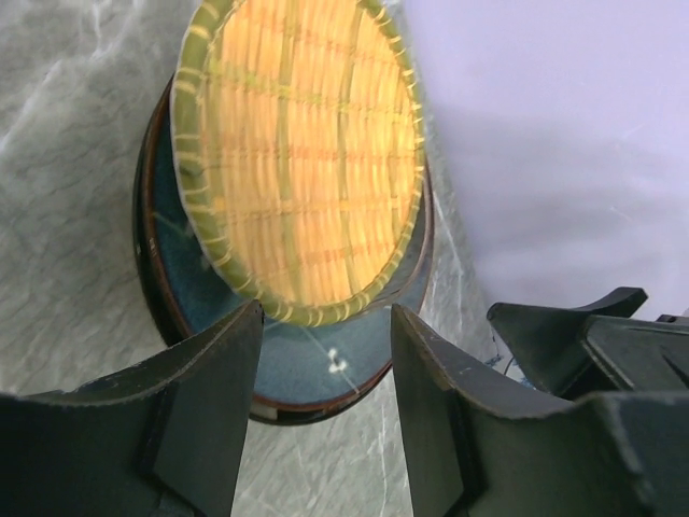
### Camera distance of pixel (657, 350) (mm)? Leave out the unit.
183

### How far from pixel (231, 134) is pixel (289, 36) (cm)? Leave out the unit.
5.8

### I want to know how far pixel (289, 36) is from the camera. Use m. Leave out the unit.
0.193

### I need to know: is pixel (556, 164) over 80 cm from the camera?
nope

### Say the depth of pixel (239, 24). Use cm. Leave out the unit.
16.7

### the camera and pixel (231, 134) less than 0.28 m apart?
yep

